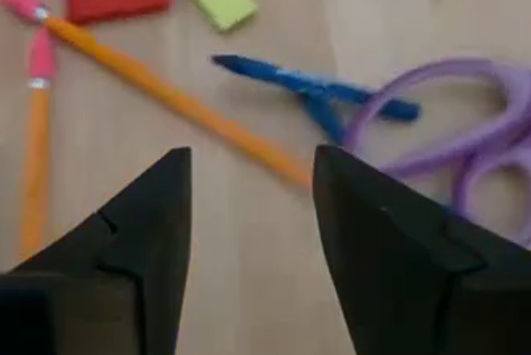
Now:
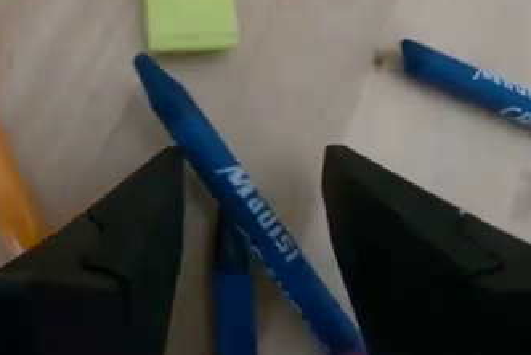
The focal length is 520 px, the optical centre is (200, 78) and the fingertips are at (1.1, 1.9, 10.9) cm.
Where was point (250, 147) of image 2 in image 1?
[289, 48]
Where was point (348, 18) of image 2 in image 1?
out of view
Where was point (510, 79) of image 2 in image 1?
out of view
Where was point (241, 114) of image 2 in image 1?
[277, 36]
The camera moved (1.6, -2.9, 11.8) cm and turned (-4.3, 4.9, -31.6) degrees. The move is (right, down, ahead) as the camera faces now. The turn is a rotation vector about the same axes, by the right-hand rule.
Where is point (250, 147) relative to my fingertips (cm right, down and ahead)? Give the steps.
Match in image 1: (289, 48)
Lens distortion: small
Without the rotation = (289, 48) rotated by (4.3, -4.9, 31.6) degrees = (259, 50)
Disparity in y = 50 − 147 = -97 px
Pixels from centre = 50 − 78 = -28 px
Depth = (focal length × move down − pixels from centre × move ahead) / disparity = (520 × (-2.9) − (-28) × 11.8) / (-97) = (-1508 − (-330.4)) / (-97) = -1177.6 / (-97) = 12.1 cm
Right of the camera = (x − centre x) × depth / focal length = (250 − 200) × 12.1 / 520 = 1.2 cm
Down from the camera = (y − centre y) × depth / focal length = (147 − 78) × 12.1 / 520 = 1.6 cm
From the fingertips = (right, down, depth) − fingertips = (1.2, 1.6, 12.1) − (1.1, 1.9, 10.9) = (0.1, -0.3, 1.2) cm
Would closing now pinch that exact spot? maybe
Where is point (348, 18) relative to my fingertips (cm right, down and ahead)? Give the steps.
Match in image 1: out of view, so can't triangulate
Depth ≈ 12.7 cm
Right of the camera = (x − centre x) × depth / focal length = (348 − 200) × 12.7 / 520 = 3.6 cm
Down from the camera = (y − centre y) × depth / focal length = (18 − 78) × 12.7 / 520 = -1.5 cm
From the fingertips = (right, down, depth) − fingertips = (3.6, -1.5, 12.7) − (1.1, 1.9, 10.9) = (2.5, -3.4, 1.8) cm
Would closing now pinch that exact spot? no
